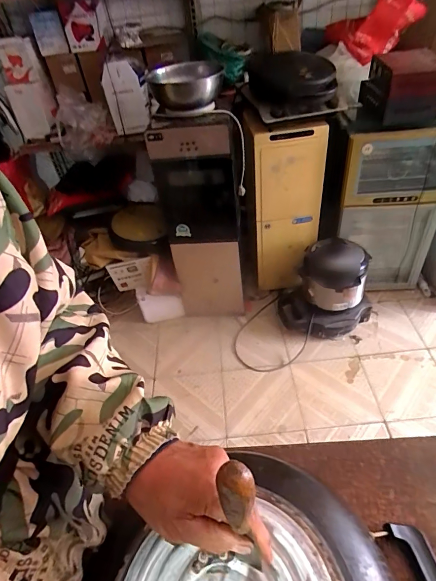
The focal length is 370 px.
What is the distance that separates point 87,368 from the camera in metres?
0.359

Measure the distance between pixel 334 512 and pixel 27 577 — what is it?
301mm

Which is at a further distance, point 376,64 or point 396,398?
point 396,398

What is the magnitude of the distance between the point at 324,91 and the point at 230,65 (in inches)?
22.14

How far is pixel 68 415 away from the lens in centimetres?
33.8

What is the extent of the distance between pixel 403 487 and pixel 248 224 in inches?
64.21

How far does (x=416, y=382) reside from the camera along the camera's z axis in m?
1.546

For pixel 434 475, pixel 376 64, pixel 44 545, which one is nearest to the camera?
pixel 44 545

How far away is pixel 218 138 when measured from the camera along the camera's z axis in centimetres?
119.7

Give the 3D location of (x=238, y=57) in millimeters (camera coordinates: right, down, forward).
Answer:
(84, -936, 1474)

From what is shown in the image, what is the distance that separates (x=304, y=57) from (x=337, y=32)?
0.952 ft

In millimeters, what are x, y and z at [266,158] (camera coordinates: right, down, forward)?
(188, -516, 1431)

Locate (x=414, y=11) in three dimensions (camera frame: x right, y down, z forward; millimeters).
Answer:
(665, -945, 1239)

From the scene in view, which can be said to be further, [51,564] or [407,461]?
[407,461]

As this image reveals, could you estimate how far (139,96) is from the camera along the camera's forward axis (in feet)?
5.252

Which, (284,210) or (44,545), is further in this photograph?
(284,210)

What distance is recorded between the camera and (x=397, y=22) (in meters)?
1.281

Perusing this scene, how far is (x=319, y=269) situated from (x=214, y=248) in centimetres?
45.3

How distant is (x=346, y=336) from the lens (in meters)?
1.700

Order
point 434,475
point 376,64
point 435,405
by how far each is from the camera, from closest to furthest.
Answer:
point 434,475 → point 376,64 → point 435,405

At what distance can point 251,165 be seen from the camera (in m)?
1.518

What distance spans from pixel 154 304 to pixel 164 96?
3.143 ft

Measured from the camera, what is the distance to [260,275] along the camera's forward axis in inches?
76.76
